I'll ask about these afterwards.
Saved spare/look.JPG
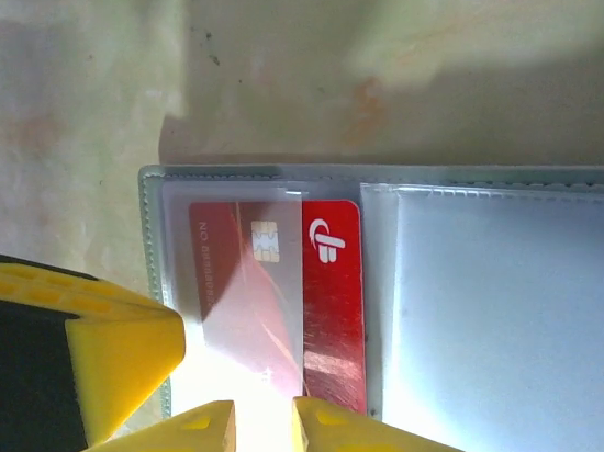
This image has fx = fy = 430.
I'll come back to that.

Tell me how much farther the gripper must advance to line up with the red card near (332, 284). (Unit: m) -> 0.02 m
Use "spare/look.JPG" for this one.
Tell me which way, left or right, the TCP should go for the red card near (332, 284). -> Right
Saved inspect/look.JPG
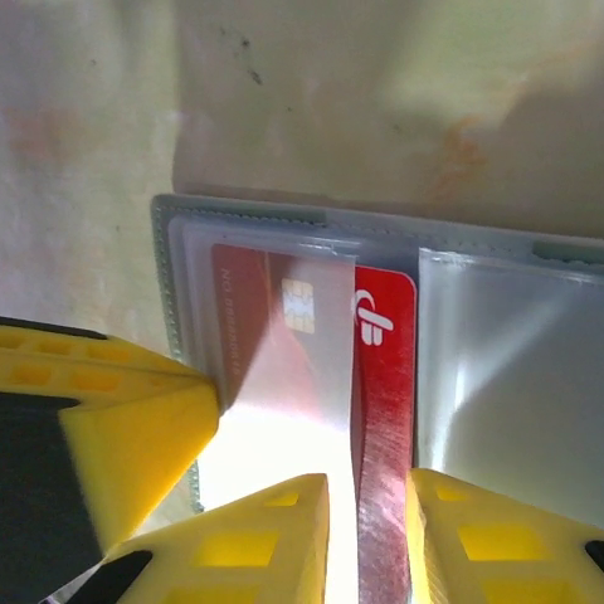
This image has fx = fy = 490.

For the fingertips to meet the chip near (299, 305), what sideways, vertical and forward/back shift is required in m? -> 0.01 m to the left / 0.03 m up / 0.03 m forward
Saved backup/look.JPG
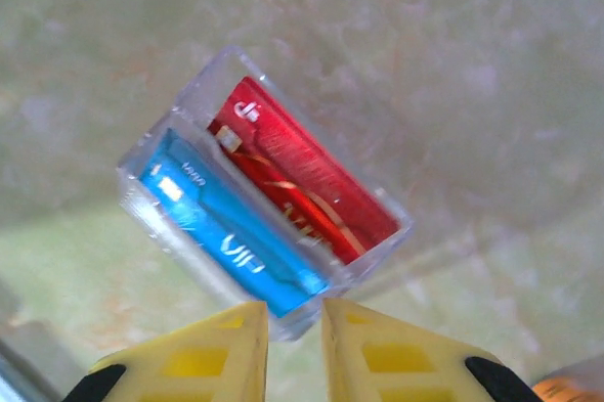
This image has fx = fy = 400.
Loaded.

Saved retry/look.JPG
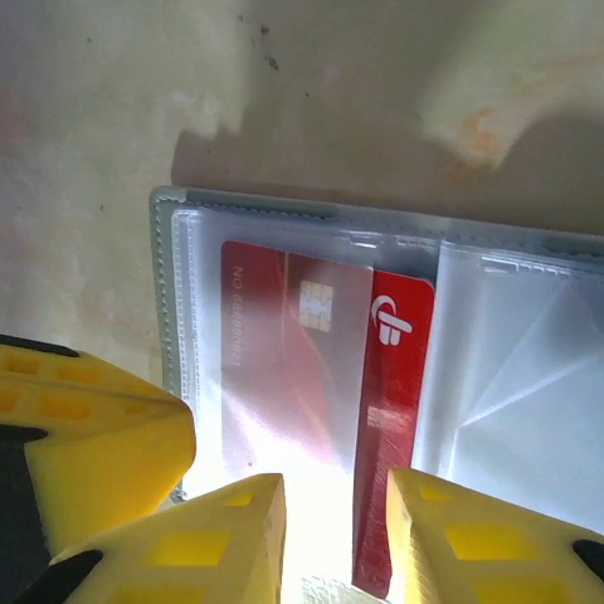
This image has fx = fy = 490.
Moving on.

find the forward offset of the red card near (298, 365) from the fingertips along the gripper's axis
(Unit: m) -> 0.03 m
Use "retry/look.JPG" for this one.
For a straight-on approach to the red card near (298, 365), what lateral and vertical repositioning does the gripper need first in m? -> 0.01 m to the left / 0.01 m up
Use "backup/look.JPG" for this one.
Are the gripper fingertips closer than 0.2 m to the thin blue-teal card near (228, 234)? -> Yes
